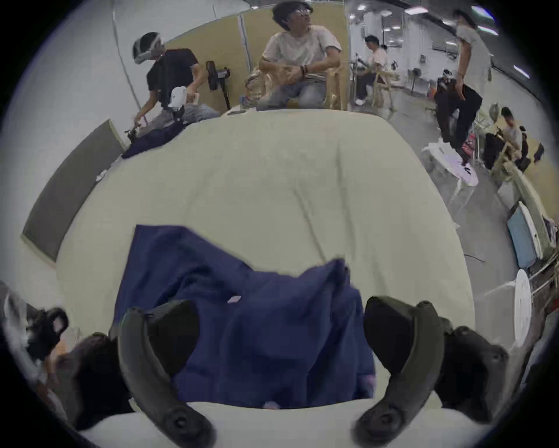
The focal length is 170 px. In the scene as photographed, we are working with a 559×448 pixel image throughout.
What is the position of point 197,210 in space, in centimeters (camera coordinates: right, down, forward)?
(-19.1, -3.2, 35.5)

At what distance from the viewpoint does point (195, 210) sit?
357mm

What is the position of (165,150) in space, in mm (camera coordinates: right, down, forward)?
(-580, -374, 658)

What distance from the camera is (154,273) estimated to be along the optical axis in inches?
10.02

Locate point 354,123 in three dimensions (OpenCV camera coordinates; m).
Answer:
(0.306, -0.412, 0.552)

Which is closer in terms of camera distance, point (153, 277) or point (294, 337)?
point (294, 337)

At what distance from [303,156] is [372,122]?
44.2 cm

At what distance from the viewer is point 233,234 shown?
0.997ft

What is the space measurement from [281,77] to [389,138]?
1.075 meters

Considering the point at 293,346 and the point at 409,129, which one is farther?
the point at 409,129

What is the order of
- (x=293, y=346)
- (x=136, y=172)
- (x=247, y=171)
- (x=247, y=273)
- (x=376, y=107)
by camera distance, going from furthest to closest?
(x=376, y=107)
(x=136, y=172)
(x=247, y=171)
(x=247, y=273)
(x=293, y=346)

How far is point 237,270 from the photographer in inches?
9.26

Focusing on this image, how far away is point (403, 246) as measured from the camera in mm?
244

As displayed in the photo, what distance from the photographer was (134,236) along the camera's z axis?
0.323m

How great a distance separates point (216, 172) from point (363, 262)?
42.3 centimetres

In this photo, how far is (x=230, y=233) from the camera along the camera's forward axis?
12.03 inches

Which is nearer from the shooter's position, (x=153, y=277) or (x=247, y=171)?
(x=153, y=277)

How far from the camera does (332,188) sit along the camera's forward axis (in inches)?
13.44

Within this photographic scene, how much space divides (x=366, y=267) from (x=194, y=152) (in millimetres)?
668

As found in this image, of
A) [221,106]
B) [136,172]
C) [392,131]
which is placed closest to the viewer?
[392,131]

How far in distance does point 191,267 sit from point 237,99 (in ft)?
6.126

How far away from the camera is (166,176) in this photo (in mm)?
486

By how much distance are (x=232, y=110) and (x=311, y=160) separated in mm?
1354
